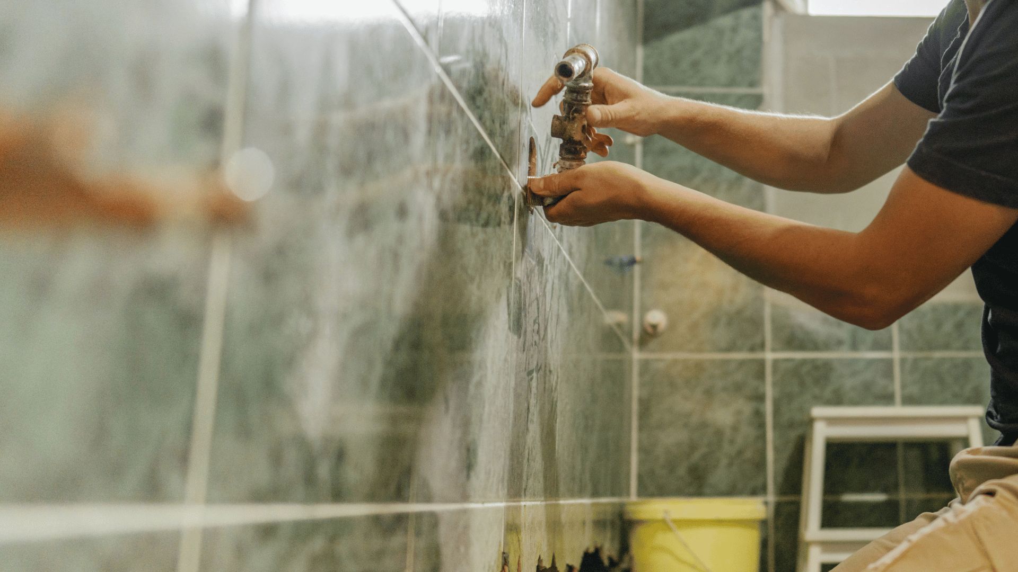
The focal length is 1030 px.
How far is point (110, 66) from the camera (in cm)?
62.9
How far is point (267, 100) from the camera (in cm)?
70.0
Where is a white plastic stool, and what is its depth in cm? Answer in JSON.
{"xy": [867, 431], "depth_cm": 201.2}
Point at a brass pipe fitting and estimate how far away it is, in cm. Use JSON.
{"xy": [569, 117], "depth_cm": 107.6}
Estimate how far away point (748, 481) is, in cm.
220.1
